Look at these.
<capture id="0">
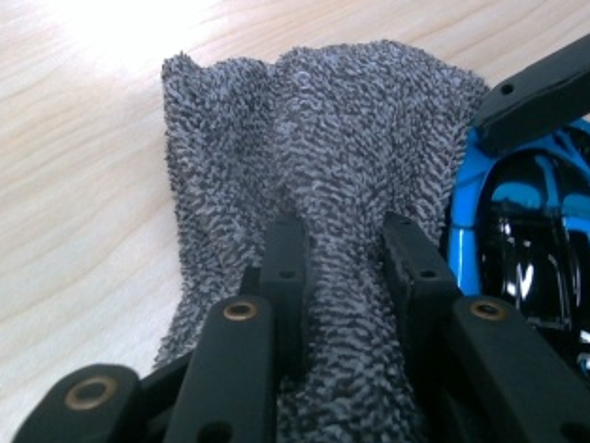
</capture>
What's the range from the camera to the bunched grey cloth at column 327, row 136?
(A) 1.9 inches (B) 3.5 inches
B
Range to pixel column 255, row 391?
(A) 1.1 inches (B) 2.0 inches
B
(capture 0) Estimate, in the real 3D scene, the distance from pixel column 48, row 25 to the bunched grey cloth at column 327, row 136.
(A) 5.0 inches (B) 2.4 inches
A
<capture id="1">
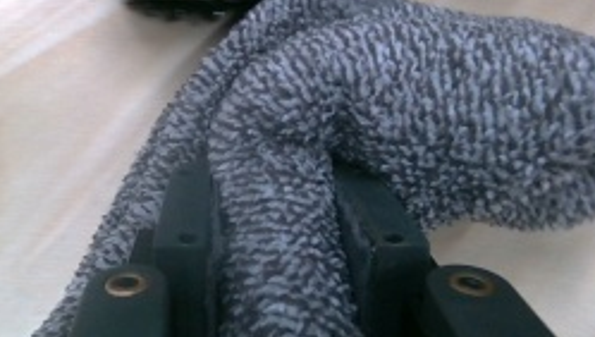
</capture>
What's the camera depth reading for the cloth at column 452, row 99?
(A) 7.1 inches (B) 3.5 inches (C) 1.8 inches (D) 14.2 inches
B
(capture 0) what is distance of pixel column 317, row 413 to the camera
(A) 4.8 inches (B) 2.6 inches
B
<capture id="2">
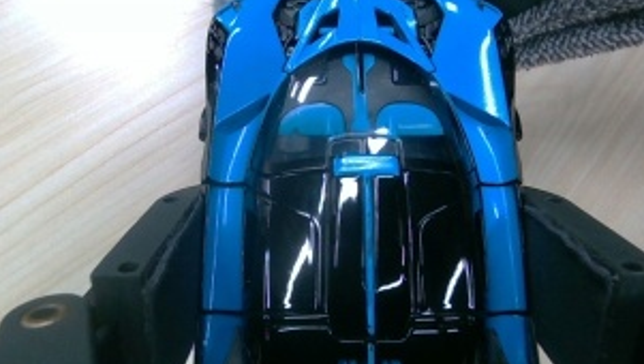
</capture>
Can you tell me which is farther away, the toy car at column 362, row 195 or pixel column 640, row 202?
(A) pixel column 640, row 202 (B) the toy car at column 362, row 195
A
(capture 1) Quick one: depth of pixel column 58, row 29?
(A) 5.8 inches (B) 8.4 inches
A
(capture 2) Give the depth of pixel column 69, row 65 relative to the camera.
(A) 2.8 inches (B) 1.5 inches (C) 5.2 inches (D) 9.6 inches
D
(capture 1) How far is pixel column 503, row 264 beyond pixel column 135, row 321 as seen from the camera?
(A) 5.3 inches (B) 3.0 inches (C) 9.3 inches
B
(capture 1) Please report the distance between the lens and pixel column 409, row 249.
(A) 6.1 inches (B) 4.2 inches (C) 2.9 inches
C
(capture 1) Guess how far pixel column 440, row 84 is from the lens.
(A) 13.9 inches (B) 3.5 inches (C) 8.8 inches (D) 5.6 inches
B
